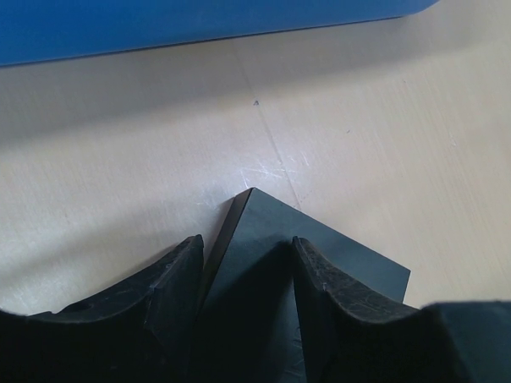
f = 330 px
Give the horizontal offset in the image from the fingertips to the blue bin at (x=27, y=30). left: 7.2 cm
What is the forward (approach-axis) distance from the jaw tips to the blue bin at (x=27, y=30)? 3.4 cm
